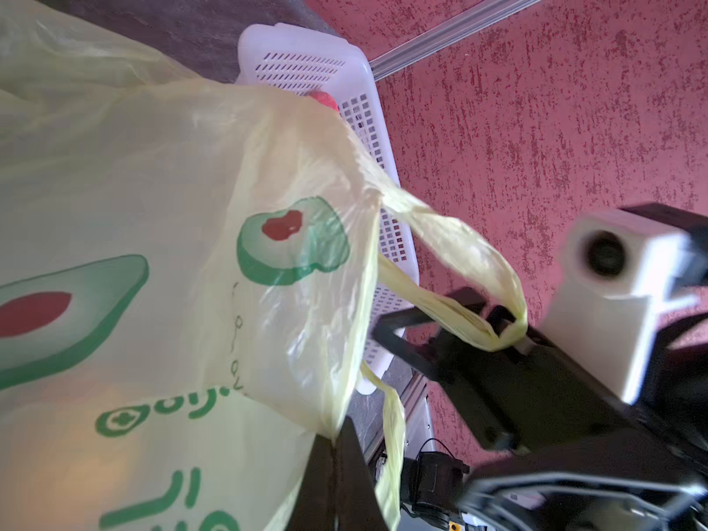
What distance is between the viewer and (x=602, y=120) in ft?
1.919

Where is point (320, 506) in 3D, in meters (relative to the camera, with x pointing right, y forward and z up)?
(-0.007, 0.063, -0.047)

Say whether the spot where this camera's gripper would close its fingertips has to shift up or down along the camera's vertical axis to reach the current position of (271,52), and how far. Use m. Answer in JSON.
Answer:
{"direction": "up", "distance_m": 0.224}

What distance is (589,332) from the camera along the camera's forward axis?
0.532ft

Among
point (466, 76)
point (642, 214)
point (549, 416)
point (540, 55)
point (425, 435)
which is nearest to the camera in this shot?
point (642, 214)

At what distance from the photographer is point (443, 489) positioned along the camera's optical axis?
0.455m

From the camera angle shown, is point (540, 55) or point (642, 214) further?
point (540, 55)

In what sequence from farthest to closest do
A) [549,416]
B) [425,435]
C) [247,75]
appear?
[425,435] → [247,75] → [549,416]

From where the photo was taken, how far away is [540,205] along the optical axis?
25.48 inches

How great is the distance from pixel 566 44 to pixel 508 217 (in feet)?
1.031

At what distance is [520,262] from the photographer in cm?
67.9

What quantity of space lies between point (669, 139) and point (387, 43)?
552mm

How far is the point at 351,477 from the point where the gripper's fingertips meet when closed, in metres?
0.026

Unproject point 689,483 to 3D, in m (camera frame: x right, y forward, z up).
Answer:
(0.118, 0.113, -0.072)

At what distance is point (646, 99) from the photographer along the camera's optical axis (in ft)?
1.820

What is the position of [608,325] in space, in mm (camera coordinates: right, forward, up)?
(123, 153, -27)

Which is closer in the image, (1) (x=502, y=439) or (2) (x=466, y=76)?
(1) (x=502, y=439)

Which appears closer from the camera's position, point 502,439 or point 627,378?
point 627,378

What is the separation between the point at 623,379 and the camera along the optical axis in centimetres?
15.0

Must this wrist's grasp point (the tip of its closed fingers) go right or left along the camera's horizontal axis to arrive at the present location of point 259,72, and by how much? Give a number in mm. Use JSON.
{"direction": "left", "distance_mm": 84}

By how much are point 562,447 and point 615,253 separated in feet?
0.270

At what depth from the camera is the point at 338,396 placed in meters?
0.088

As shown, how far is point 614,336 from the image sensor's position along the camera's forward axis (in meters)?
0.151

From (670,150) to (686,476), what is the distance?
663mm

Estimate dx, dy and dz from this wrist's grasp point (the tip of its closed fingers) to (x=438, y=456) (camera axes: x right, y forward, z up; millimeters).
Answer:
(142, 402, -242)

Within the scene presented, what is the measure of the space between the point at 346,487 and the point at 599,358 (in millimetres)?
155

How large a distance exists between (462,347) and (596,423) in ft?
0.249
